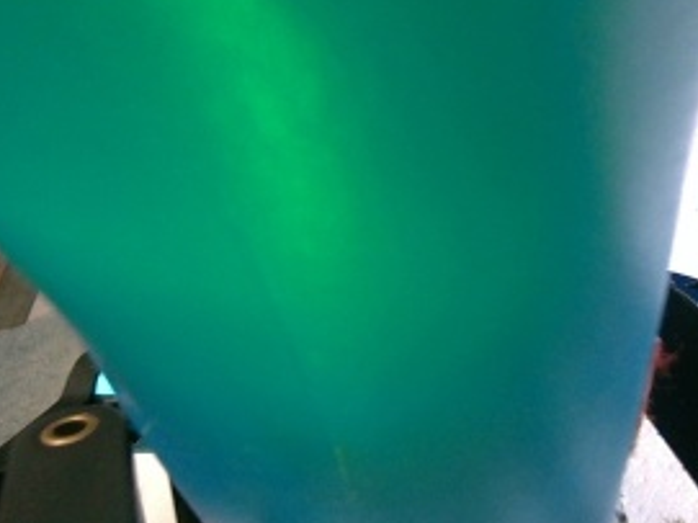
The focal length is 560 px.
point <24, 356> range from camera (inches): 12.1
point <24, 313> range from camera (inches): 49.9
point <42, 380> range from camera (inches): 11.7
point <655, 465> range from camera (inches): 5.6
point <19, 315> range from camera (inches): 49.8
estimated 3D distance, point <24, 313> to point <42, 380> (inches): 43.8
